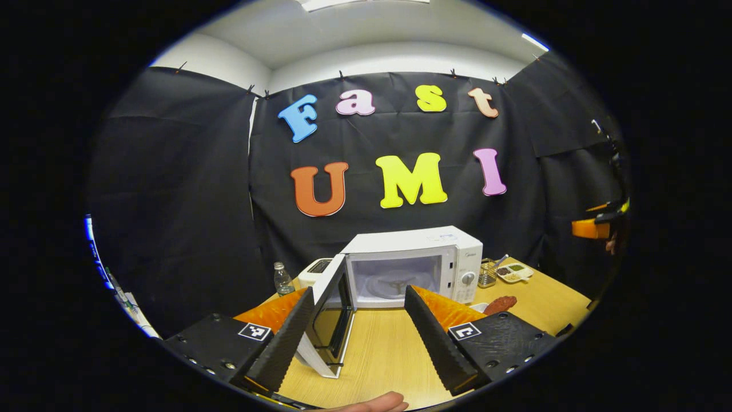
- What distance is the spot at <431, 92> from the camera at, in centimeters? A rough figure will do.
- 83 centimeters.
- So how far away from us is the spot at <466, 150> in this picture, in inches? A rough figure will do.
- 32 inches.
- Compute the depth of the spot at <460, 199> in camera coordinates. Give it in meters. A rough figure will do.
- 0.81 meters.
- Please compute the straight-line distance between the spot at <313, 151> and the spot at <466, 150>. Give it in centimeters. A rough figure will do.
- 81 centimeters.
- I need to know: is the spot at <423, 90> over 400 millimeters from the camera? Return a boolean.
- True
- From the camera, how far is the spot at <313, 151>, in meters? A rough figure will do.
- 0.89 meters.
